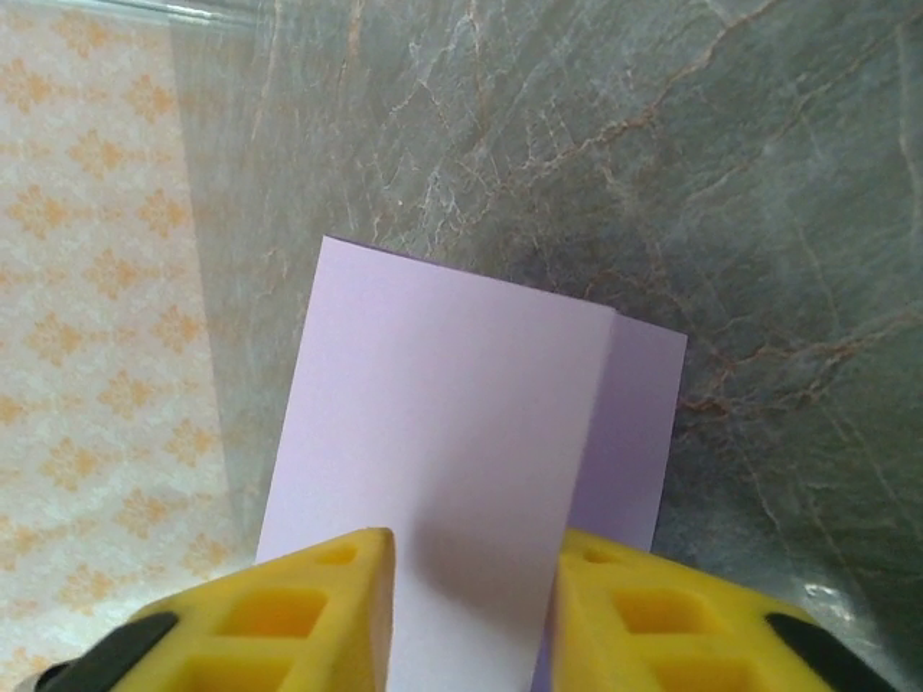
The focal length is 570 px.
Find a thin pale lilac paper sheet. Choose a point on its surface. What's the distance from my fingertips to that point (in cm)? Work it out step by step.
Where the fingertips would meet: pixel (469, 553), depth: about 9.3 cm
Thin pale lilac paper sheet: pixel (447, 397), depth: about 9.5 cm
Ahead = object depth - fingertip depth = 9.5 - 9.3 = 0.2 cm
Right of the fingertips: about -0.4 cm
Down from the fingertips: about -2.6 cm
Total distance = sqrt(ahead^2 + right^2 + down^2) = sqrt(0.2^2 + (-0.4)^2 + (-2.6)^2) = 2.6 cm
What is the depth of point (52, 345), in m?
0.627
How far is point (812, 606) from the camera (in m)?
0.088
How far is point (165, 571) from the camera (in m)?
0.671
